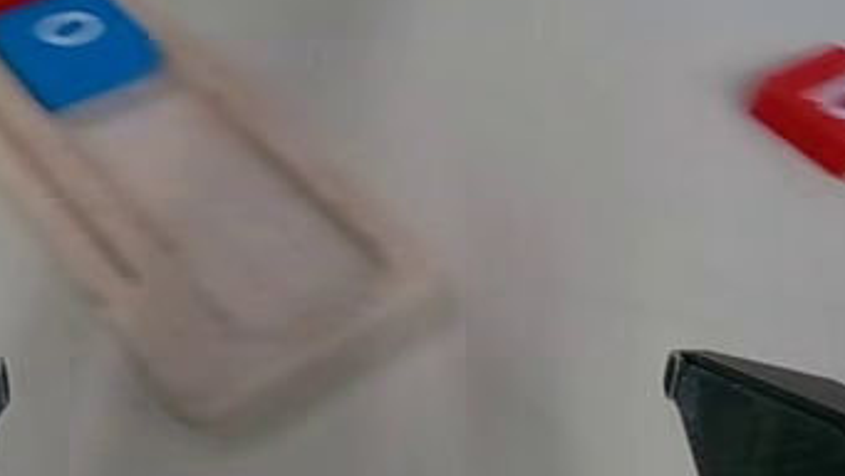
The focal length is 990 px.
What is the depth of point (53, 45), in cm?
24.1
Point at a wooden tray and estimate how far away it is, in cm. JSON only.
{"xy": [234, 256], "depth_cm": 20.7}
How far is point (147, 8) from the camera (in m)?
0.265
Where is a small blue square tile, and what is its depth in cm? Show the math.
Position in the image: (73, 43)
Opposite edges: (13, 69), (136, 21)
Size in pixels = √((136 − 13)² + (69 − 21)²) = 132 px
Real size ≈ 3.3 cm
Depth = focal length × real size ÷ size in pixels = 990 × 3.3 ÷ 132 = 24.8 cm
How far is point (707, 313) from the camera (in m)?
0.203
